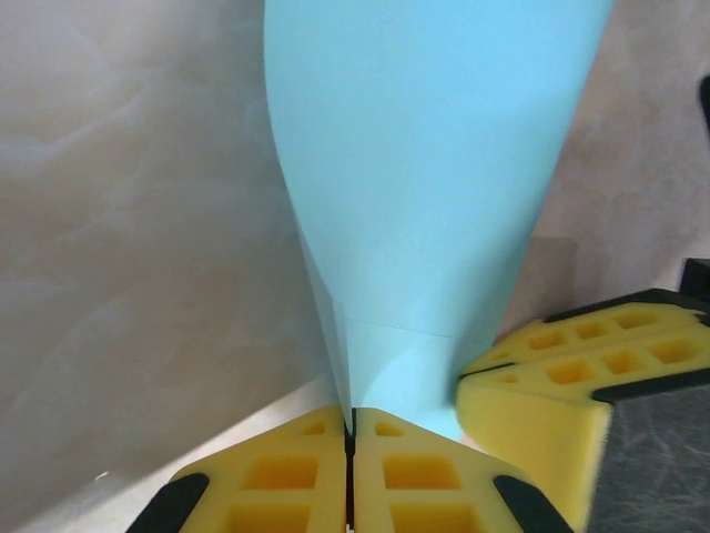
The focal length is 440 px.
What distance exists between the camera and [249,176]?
9.1 centimetres

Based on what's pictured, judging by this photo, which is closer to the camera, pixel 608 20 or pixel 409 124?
pixel 409 124

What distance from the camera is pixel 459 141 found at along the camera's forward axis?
0.374 ft

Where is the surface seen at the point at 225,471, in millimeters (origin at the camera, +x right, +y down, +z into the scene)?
(-18, 30, 65)

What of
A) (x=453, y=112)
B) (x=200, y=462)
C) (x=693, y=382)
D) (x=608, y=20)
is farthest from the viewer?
(x=608, y=20)

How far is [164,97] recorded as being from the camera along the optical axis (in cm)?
8.0

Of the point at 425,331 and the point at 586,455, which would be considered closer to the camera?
the point at 586,455

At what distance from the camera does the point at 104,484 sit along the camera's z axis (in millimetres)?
88

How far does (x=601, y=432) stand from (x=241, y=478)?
3.02 inches

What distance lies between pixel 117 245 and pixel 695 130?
8.44 inches

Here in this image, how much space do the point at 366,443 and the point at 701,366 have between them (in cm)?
7.7

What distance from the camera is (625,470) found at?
9.5 cm

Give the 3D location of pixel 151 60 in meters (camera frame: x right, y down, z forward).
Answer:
(-0.035, -0.038, 0.078)

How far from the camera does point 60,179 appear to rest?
0.074m

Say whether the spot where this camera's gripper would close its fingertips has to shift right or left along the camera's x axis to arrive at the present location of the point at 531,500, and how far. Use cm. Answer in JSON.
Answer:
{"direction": "right", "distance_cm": 2.4}

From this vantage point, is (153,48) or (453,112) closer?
(153,48)

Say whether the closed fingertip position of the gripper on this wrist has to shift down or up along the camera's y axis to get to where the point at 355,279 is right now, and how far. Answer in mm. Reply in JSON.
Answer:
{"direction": "up", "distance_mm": 32}

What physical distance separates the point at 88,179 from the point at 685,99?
0.205 m

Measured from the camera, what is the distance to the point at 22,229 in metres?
0.073

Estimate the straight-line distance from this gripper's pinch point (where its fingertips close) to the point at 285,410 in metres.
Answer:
0.020

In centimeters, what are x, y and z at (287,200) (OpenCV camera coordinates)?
(-1.3, -1.5, 9.6)

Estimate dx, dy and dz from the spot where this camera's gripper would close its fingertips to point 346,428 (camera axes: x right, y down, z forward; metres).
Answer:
(-0.001, -0.006, -0.014)

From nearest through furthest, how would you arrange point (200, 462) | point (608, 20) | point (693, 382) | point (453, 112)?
point (200, 462), point (693, 382), point (453, 112), point (608, 20)

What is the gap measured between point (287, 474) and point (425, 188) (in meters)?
0.074

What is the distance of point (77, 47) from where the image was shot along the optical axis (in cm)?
7.2

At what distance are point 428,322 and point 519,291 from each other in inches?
1.59

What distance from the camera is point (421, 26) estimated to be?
0.102 metres
